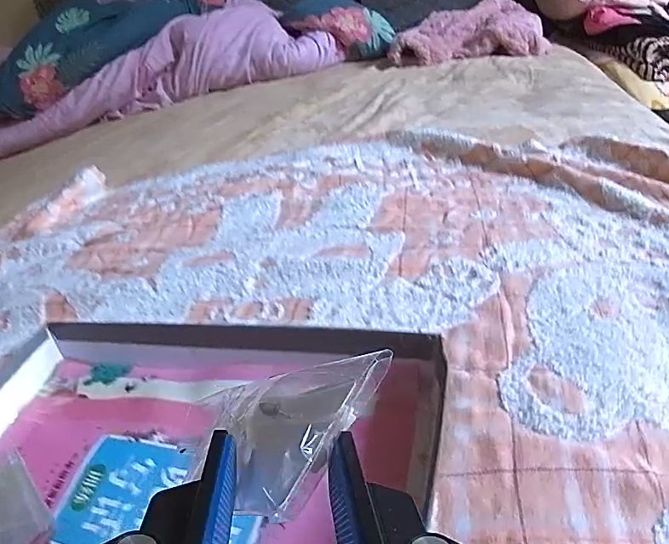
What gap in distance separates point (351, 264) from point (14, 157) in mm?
1336

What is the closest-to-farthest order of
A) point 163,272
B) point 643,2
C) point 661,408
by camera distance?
point 661,408 → point 163,272 → point 643,2

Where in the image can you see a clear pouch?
[295,420]

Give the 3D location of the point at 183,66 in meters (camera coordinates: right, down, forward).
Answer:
(-0.404, -0.577, 1.333)

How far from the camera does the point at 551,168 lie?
540 mm

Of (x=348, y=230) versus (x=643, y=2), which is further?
(x=643, y=2)

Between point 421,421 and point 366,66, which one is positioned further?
point 366,66

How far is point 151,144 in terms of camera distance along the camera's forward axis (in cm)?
100.8

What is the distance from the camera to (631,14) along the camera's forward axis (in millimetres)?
1158

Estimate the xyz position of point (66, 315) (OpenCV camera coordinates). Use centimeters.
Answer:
(-24.3, 3.6, 43.1)

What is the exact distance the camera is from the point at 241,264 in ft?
1.482

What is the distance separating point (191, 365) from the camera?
34.5 cm

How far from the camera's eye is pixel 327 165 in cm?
66.4

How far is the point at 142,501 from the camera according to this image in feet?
0.816

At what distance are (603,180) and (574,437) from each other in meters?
0.341

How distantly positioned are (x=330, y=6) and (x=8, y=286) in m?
1.196

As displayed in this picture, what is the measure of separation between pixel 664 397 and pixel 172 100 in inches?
55.15

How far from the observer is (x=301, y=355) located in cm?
32.1
